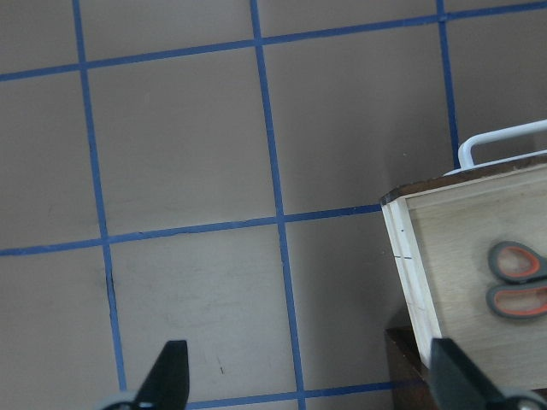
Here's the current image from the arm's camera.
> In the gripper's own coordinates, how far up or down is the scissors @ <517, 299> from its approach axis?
Down 6.4 centimeters.
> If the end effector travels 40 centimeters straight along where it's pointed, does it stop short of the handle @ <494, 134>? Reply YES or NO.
NO.
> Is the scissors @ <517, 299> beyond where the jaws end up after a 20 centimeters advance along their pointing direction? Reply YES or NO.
YES.
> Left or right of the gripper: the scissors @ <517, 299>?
Right.
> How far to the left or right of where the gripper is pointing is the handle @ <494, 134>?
Right 20.4 centimeters.
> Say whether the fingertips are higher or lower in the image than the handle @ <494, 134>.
Lower.
